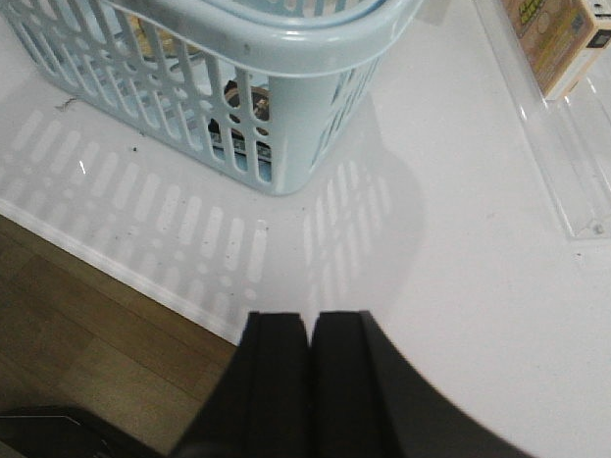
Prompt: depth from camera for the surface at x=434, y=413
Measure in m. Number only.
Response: 0.076

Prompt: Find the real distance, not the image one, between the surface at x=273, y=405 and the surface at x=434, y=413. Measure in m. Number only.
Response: 0.026

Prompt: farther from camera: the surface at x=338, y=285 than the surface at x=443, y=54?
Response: no

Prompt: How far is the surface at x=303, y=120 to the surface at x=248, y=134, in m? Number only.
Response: 0.042

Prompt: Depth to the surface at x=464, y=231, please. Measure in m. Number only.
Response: 0.379

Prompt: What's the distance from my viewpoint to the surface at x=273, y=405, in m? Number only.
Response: 0.082

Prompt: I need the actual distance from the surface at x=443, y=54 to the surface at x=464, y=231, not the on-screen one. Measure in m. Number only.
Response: 0.194

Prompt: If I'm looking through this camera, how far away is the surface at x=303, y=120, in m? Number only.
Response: 0.272

